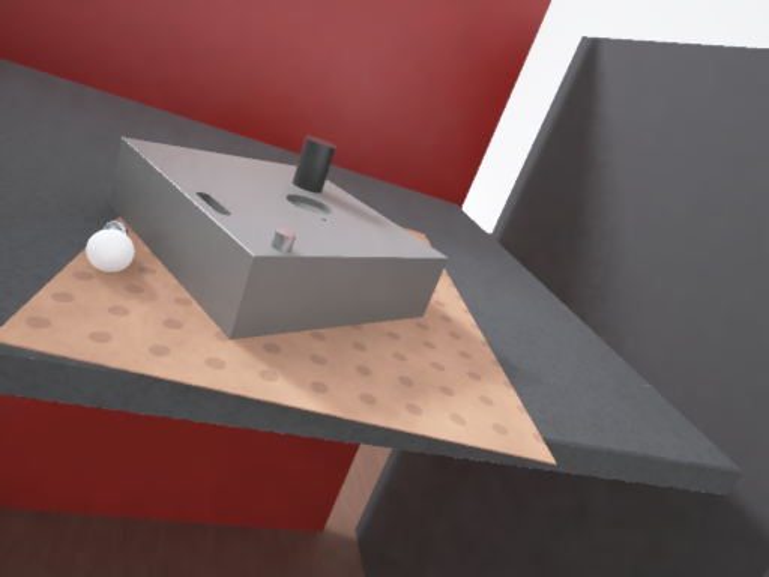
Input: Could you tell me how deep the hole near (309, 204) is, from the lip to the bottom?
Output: 6 millimeters
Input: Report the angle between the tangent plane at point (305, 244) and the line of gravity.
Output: 90 deg
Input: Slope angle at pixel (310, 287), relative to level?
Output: 90 deg
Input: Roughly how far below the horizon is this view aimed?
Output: 21 deg
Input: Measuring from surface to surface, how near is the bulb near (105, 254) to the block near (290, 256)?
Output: 21 millimeters
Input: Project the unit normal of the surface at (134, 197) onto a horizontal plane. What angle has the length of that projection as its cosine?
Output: 0 deg
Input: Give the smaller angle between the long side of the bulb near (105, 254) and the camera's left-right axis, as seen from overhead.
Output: 70 deg
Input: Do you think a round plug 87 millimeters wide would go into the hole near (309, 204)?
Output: no
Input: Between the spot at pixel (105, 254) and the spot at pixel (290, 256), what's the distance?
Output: 125 millimeters
